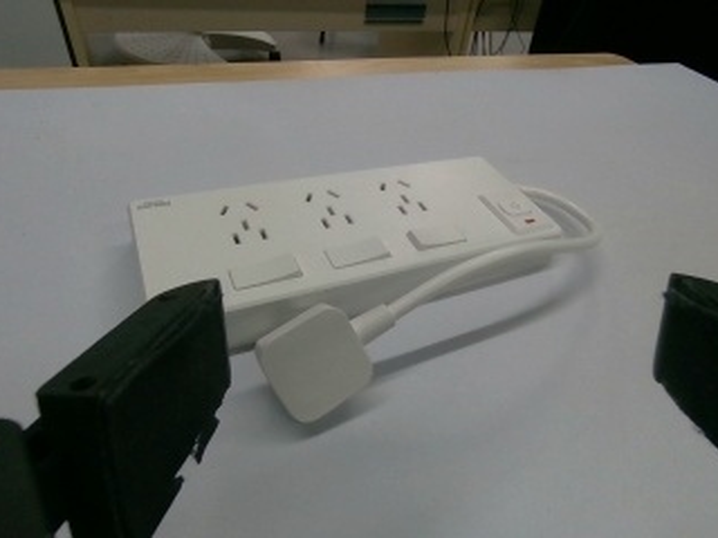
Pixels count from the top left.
The white plug at pixel 315,362 has a depth from the camera of 0.18 m.
Of the white power strip at pixel 342,229 and the point at 238,418, nearest the camera position is the point at 238,418.
The point at 317,462 sits 0.18 m from the camera.
A string stretched from the white plug at pixel 315,362 to the white power strip at pixel 342,229 would measure 0.08 m.
Of the two, the point at 81,460 and the point at 647,151, the farther is the point at 647,151.
From the viewpoint of this photo, the point at 593,507 is 0.17 m away.
